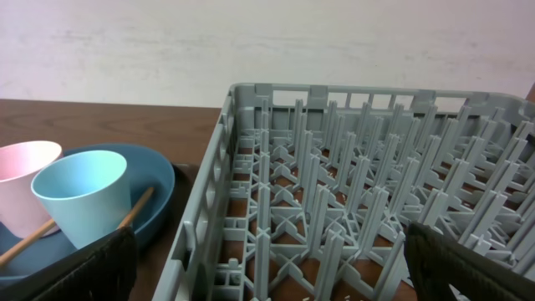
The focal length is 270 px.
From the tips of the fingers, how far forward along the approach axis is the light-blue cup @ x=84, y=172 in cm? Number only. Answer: 17.2
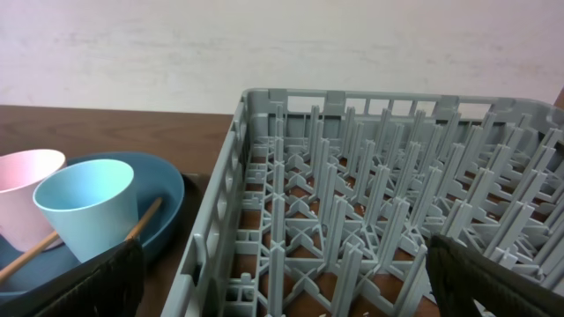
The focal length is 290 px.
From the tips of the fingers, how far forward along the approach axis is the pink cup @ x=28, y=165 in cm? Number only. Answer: 18.9
